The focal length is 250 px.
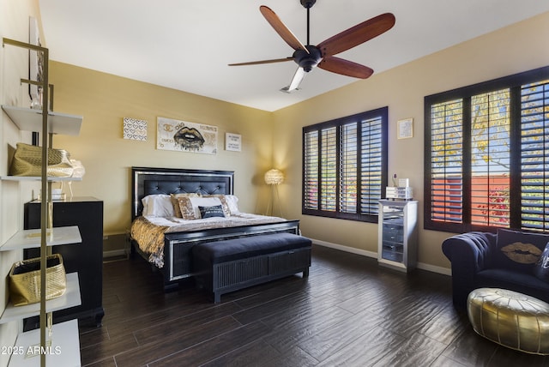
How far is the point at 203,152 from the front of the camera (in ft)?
17.1

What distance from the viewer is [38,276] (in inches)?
52.5

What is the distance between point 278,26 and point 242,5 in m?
0.88

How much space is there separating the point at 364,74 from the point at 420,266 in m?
2.84

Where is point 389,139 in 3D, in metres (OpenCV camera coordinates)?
(1.87, -0.72, 4.12)

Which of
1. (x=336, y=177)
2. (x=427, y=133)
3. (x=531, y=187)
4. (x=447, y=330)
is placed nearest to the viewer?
(x=447, y=330)

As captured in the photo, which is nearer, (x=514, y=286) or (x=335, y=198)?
(x=514, y=286)

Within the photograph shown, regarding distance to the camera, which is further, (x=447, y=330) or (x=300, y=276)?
(x=300, y=276)

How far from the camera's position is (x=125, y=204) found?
4.36m

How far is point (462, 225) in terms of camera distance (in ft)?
10.9

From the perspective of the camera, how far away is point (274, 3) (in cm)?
256

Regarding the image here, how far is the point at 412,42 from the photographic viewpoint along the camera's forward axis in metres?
3.28

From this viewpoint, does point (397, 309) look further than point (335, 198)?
No

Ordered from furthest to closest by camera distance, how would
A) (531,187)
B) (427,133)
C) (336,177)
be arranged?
(336,177) → (427,133) → (531,187)

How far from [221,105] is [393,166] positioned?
3633 millimetres

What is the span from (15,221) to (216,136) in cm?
398

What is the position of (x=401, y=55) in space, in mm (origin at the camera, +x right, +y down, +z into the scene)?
(1802, -1826, 3627)

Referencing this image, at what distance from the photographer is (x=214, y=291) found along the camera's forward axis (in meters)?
2.62

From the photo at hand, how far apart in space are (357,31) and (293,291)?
8.75 ft

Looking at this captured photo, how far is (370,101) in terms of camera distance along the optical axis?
4.39 metres

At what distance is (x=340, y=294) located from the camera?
286 cm

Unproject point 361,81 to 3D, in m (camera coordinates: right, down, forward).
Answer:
(1.54, -1.79, 4.50)

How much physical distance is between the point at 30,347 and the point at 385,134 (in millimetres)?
4567
